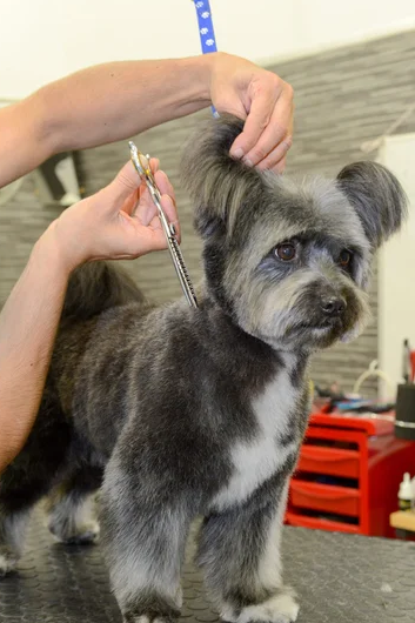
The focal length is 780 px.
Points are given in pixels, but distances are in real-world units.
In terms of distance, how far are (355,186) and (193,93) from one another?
11.9 inches

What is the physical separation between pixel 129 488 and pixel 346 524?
1.36m

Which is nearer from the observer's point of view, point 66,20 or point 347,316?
point 347,316

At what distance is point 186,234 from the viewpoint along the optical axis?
350cm

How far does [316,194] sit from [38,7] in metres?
3.14

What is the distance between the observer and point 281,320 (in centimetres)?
116

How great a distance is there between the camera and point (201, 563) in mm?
1296

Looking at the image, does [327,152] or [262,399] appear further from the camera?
[327,152]

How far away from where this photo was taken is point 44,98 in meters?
1.24

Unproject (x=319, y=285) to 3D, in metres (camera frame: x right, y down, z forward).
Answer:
(0.17, -0.04, 1.19)

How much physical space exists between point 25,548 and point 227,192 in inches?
36.4

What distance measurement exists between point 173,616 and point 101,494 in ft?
0.69

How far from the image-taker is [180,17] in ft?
11.5

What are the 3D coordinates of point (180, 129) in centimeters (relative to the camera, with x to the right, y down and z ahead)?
(-13, -85, 364)

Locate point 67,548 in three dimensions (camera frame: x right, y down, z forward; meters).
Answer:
(-0.29, 0.50, 1.64)

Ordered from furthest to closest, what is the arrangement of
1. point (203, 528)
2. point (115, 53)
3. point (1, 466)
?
point (115, 53) → point (203, 528) → point (1, 466)

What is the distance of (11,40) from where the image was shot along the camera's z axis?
3.84 metres

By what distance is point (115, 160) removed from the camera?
4.00 metres

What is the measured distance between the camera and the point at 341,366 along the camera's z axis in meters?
3.05

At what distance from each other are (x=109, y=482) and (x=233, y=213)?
17.6 inches

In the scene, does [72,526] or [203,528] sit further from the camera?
[72,526]

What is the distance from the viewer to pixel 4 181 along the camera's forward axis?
1246mm

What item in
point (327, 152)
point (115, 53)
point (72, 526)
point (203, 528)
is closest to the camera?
point (203, 528)
